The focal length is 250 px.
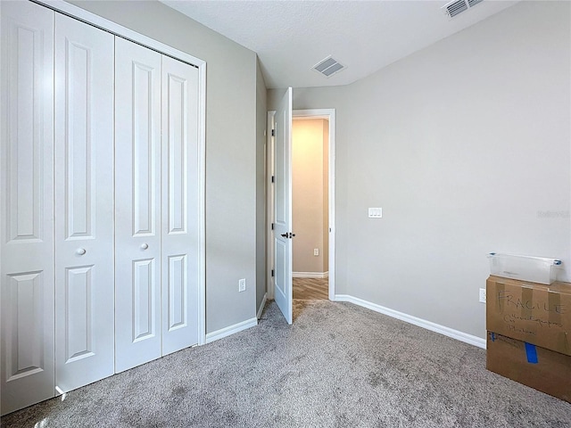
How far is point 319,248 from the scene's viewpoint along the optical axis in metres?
4.23

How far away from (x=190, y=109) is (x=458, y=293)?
2.66 m

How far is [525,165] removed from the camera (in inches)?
69.6

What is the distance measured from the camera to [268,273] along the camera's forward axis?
3.10 m

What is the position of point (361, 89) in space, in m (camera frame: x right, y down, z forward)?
(0.87, -1.42, 2.83)

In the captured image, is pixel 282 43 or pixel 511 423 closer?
pixel 511 423

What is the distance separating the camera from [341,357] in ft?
6.05

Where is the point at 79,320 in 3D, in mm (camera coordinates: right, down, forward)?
(-1234, 640, 1491)

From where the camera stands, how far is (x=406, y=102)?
8.05ft

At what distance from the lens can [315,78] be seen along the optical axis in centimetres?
284

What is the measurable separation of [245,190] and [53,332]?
1.56 m

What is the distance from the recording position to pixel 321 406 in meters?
1.37

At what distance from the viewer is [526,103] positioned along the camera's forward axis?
1.75 meters

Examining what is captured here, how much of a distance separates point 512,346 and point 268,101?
10.4ft

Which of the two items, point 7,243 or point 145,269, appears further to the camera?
point 145,269

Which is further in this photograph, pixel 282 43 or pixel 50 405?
pixel 282 43

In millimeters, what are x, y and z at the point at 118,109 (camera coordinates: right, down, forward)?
(-1075, -674, 1597)

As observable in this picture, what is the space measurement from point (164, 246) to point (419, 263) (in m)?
2.24

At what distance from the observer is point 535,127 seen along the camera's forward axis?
1.72 meters

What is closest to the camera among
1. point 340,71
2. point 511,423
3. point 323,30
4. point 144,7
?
point 511,423

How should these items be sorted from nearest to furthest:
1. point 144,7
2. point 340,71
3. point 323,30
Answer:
point 144,7 → point 323,30 → point 340,71

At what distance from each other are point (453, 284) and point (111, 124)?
9.39ft

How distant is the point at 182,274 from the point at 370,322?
1.81m
